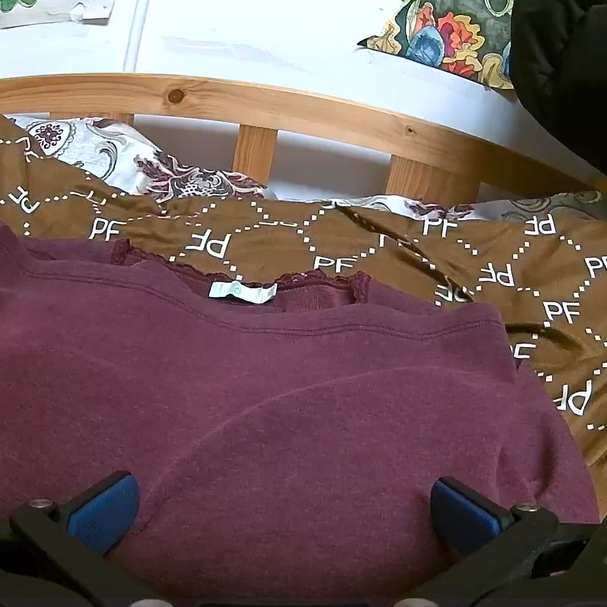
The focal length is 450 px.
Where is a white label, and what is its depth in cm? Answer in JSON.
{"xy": [242, 294], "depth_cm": 31.4}
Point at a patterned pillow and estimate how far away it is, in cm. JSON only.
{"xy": [110, 155], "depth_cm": 45.0}
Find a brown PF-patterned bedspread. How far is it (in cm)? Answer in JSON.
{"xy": [582, 318], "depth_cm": 29.2}
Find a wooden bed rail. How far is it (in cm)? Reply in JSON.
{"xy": [219, 100], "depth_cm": 46.6}
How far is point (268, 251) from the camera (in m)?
0.35
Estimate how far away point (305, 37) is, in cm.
47.3
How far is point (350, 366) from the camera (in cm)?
25.1
